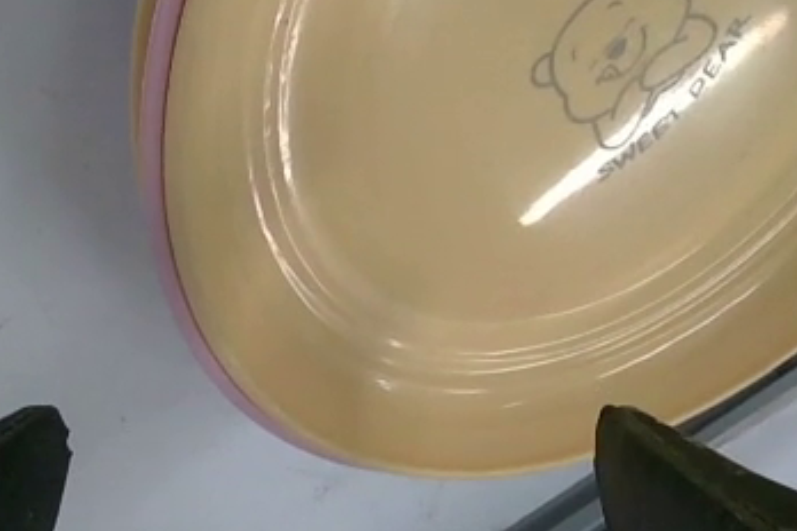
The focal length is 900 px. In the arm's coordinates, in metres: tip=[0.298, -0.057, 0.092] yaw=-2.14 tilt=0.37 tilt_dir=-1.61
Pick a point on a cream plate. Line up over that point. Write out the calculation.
Cream plate: pixel (585, 74)
Where the gripper would land: (259, 271)
Error right in the picture ≈ 0.080 m
Error up in the picture ≈ 0.023 m
Picture right, in the arm's axes = (cos(yaw), sin(yaw)) = (cos(-2.14), sin(-2.14)) = (-0.539, -0.842)
Picture up, in the arm's axes = (-sin(yaw), cos(yaw)) = (0.842, -0.539)
Move = error right × picture right + error up × picture up = 0.080 × (-0.539, -0.842) + 0.023 × (0.842, -0.539) = (-0.024, -0.080) m
New position = tip + move = (0.298, -0.057) + (-0.024, -0.080) = (0.274, -0.137) m
Distance to move = √((-0.024)² + (-0.080)²) = 0.084 m
Already lined up (within 0.02 m)? 0.084 ≥ 0.02, so no
